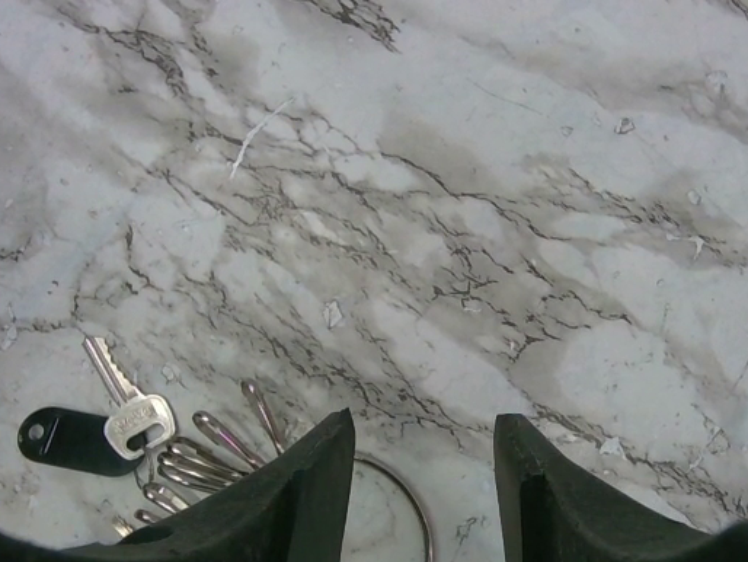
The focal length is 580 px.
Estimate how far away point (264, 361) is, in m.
0.228
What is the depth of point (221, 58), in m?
0.240
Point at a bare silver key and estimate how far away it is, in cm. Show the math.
Pixel: (141, 414)
Endpoints: (95, 338), (150, 447)
Size in the image = √((150 - 95)² + (447 - 338)²) = 122 px
True size ≈ 5.0 cm
Depth = focal length × true size / size in the image = 580 × 5.0 / 122 = 23.8 cm
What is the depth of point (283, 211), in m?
0.234
